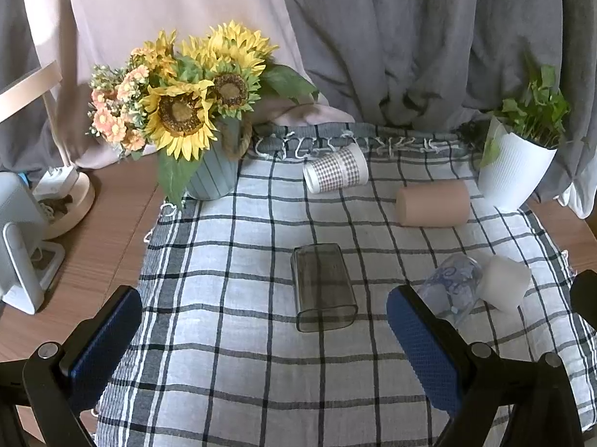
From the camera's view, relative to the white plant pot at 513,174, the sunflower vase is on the left.
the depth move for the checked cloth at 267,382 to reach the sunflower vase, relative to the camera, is farther
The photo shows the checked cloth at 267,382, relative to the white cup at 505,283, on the left.
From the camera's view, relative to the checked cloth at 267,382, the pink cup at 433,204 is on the right.
